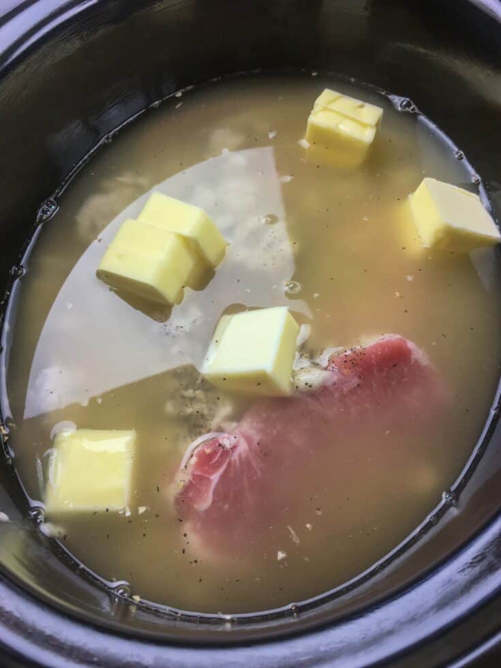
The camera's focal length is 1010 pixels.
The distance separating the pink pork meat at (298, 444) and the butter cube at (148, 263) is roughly 0.099 m.
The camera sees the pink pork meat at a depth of 0.417 m.
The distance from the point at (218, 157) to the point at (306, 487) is 0.169 m.
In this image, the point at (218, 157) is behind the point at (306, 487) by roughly 0.076 m.
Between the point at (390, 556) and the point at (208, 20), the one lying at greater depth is the point at (208, 20).
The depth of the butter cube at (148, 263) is 0.431 m.
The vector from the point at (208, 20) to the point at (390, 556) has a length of 0.261 m.
